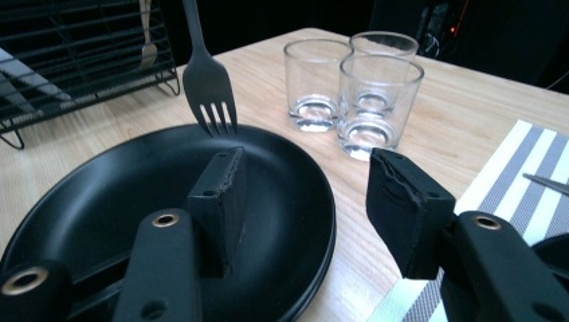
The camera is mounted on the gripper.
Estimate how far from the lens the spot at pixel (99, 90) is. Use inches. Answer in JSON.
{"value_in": 13.9}

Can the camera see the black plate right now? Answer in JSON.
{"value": true}

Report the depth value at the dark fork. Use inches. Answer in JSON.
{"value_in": 5.9}

